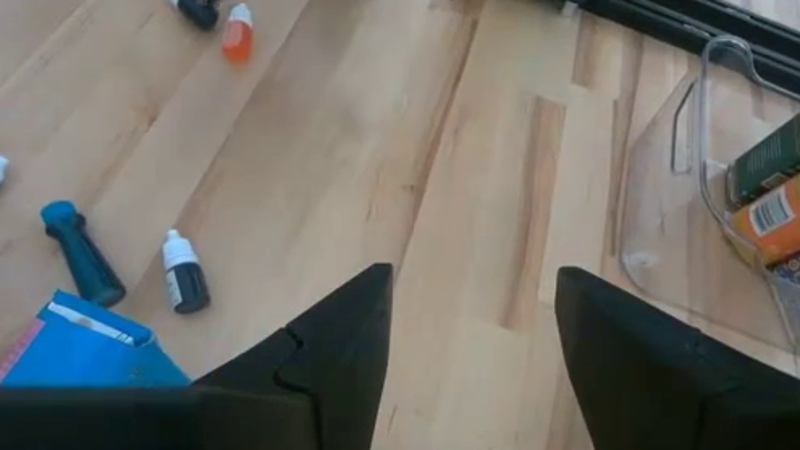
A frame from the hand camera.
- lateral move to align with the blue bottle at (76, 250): 20.4 cm left
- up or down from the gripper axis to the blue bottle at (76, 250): down
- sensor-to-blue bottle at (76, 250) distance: 27.9 cm
